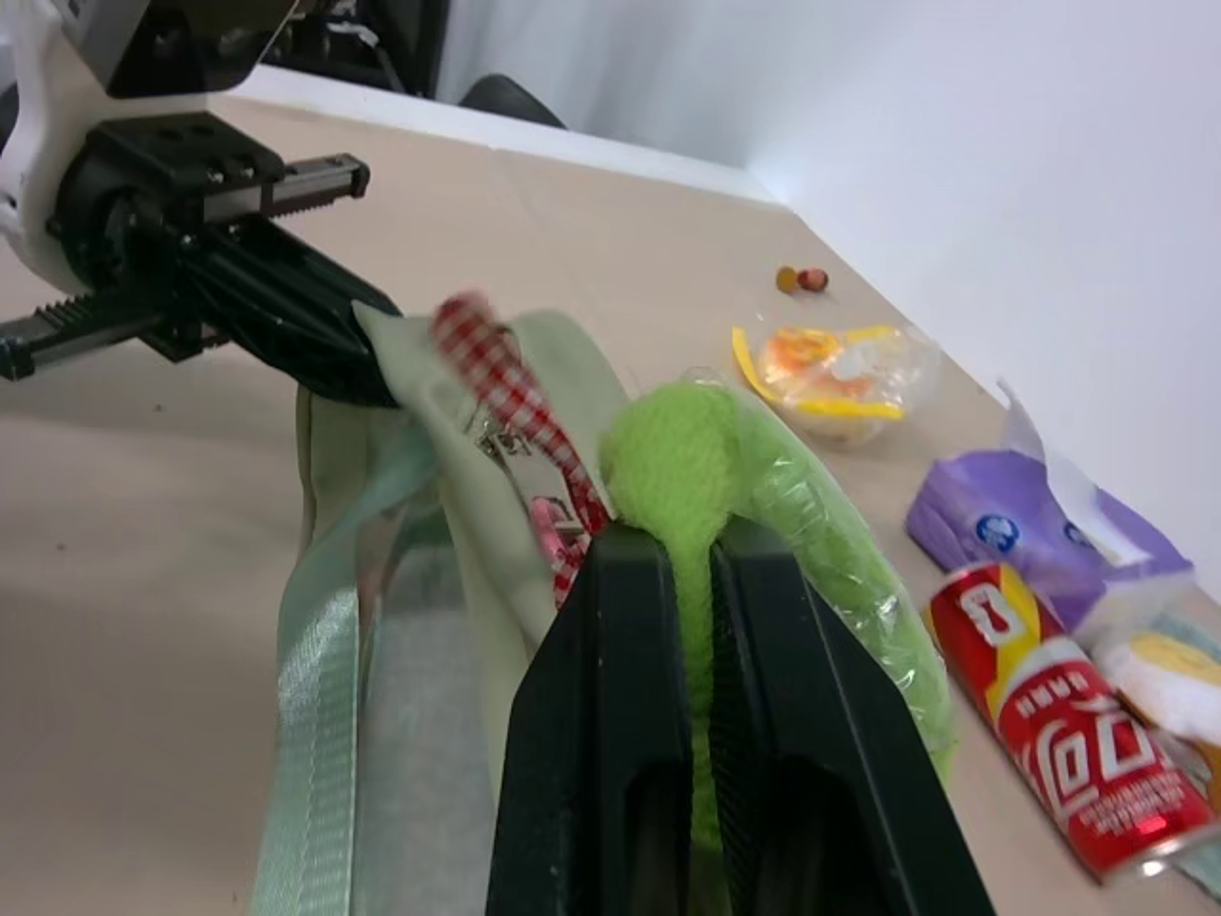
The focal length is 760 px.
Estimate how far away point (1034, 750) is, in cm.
34.0
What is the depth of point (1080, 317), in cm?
61.3
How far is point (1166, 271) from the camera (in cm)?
56.0
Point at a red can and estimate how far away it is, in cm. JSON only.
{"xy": [1120, 802], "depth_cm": 31.1}
